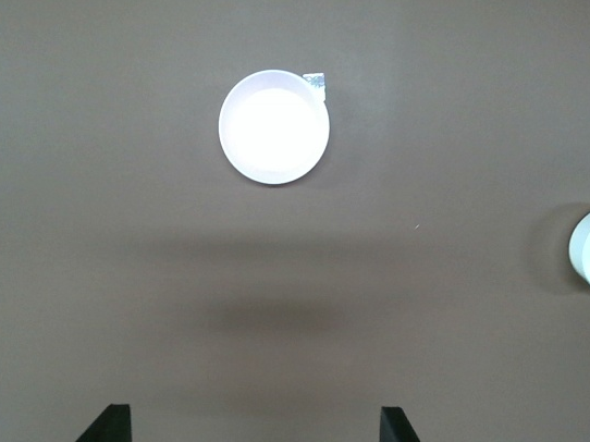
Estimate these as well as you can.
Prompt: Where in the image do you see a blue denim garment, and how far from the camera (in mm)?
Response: Not visible.

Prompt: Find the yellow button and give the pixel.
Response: Yellow button not found.

Prompt: The small tag at (x=314, y=84), relative to the gripper: left side or right side?
Response: right

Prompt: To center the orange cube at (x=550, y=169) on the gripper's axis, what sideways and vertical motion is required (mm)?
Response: Orange cube not found.

